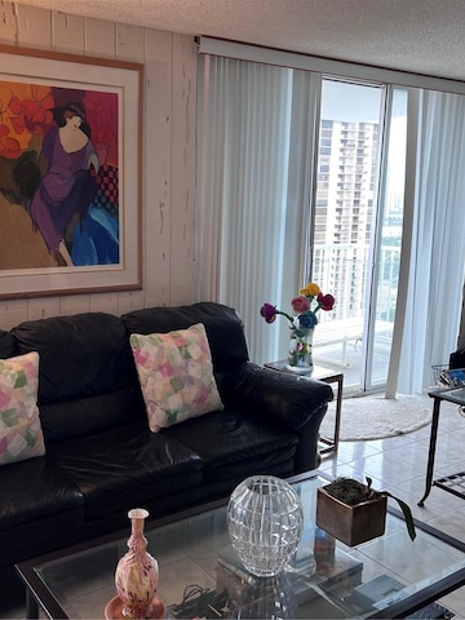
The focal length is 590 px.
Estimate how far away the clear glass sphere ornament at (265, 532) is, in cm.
179.7
